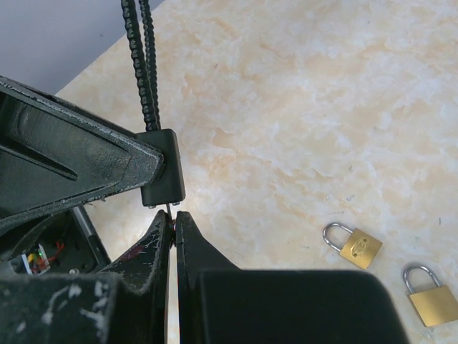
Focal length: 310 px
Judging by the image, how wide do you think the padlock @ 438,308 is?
3.8cm wide.

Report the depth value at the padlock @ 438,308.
Depth: 30.6cm.

